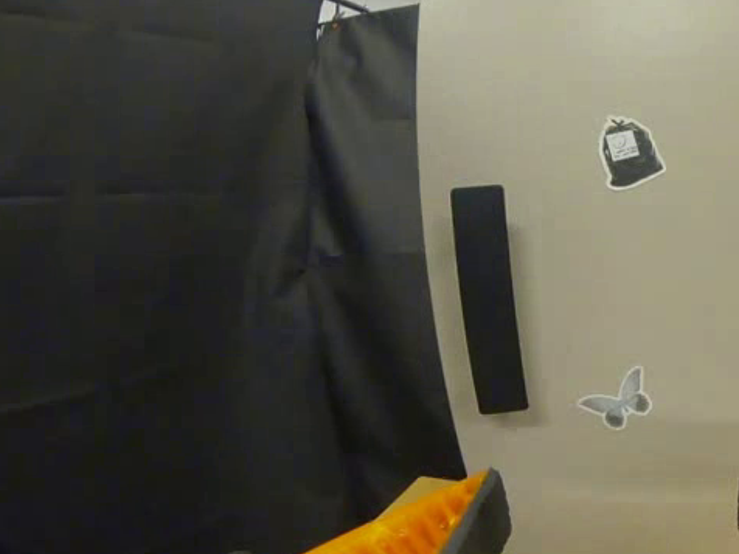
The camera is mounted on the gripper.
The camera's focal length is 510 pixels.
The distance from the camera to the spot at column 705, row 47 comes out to 23.9 cm.
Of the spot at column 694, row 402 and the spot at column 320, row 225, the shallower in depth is the spot at column 694, row 402.
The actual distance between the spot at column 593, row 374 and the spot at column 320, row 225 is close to 92.5 cm.
